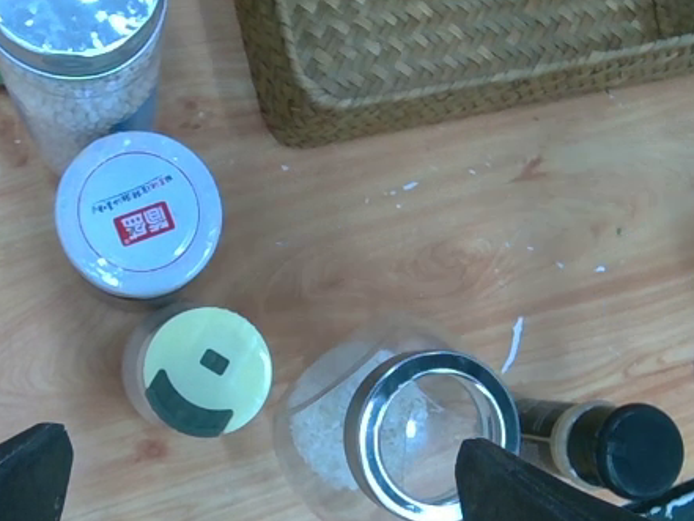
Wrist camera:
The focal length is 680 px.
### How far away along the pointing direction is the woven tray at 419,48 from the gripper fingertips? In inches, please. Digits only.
11.3

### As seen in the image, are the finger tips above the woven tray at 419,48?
no

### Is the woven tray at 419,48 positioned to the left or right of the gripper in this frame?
right

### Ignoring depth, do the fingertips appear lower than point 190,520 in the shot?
no

